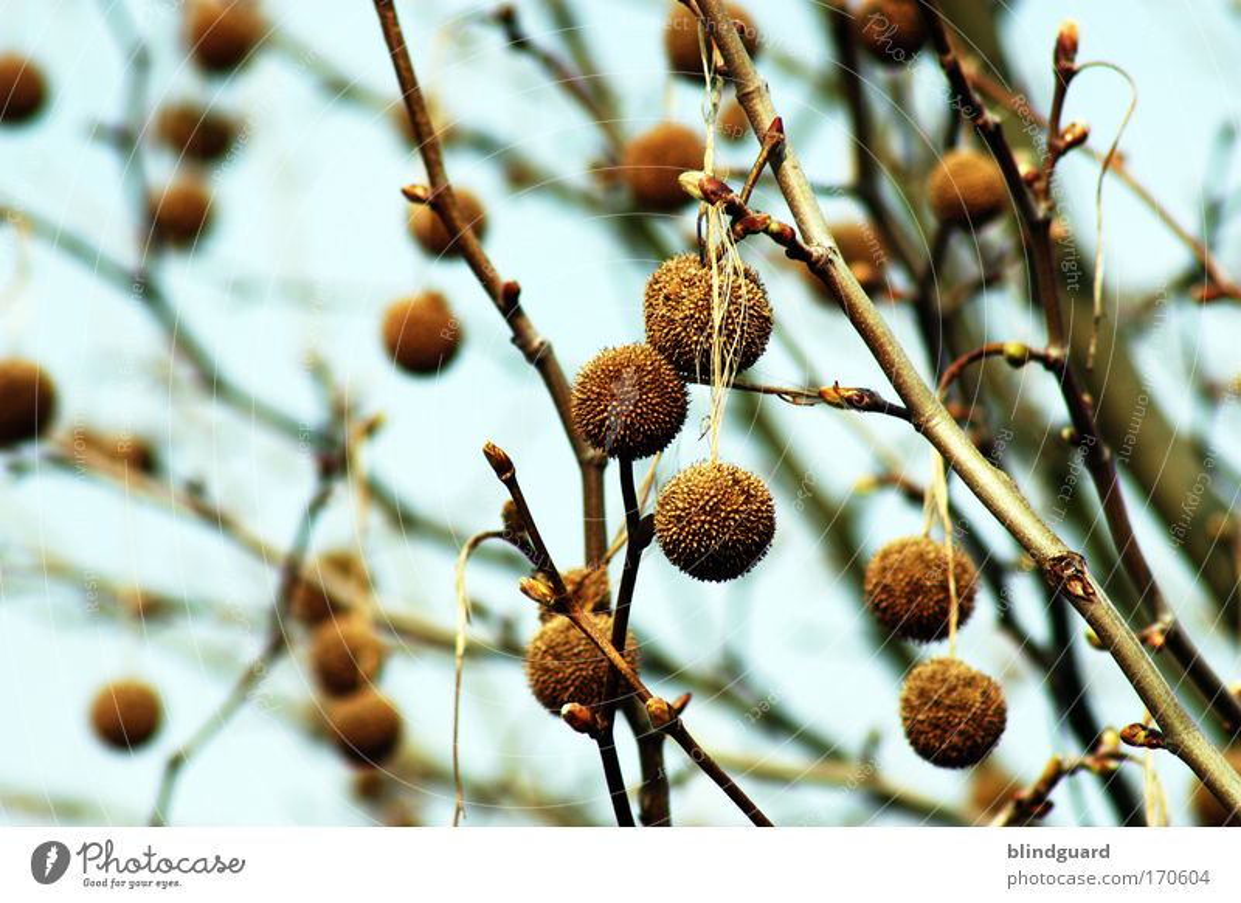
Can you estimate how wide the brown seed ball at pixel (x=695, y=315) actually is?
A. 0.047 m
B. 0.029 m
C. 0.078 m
B
